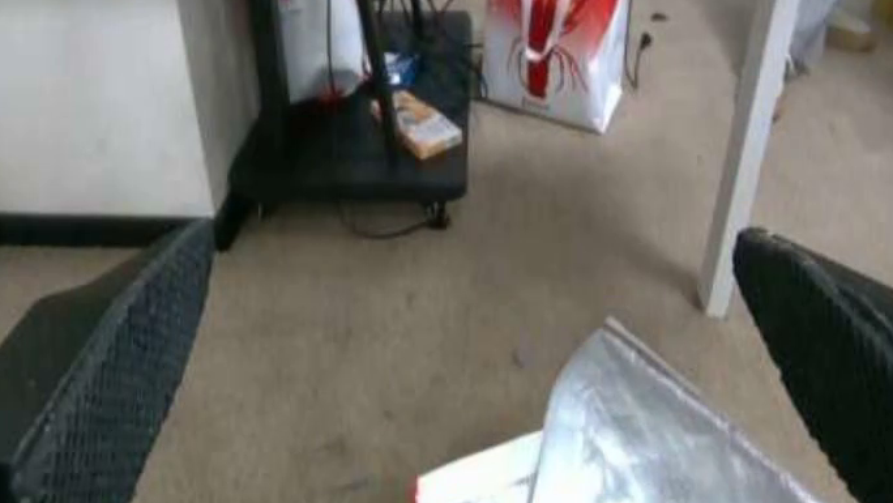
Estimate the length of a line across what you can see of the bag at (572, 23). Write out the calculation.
Real span ≈ 30.0 cm
Endpoints: (486, 15), (626, 28)
Apparent span = √((626 - 486)² + (28 - 15)²) = 141 px
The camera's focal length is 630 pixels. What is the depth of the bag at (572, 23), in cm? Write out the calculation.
Distance from the camera = focal length × real span / apparent span = 630 × 30.0 / 141 = 134.0 cm
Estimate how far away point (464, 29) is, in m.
1.59
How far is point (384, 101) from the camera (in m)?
1.12
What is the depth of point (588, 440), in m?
0.49
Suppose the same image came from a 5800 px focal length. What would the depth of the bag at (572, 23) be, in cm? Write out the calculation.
Distance from the camera = focal length × real span / apparent span = 5800 × 30.0 / 141 = 1234.0 cm
